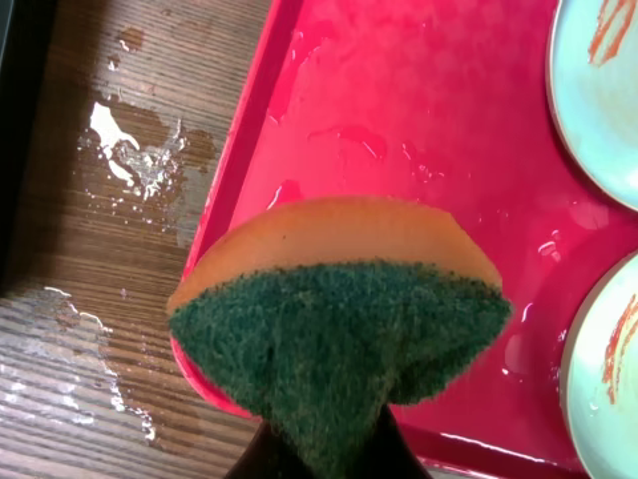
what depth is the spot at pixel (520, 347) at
25.6 cm.

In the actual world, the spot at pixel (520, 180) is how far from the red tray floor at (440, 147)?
That's roughly 5.2 cm.

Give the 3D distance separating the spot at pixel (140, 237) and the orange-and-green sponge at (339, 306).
About 19.5 cm.

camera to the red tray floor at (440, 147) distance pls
Roughly 24.3 cm.

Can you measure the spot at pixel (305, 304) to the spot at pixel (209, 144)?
Close to 18.7 cm.

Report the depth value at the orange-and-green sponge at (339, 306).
6.6 cm.

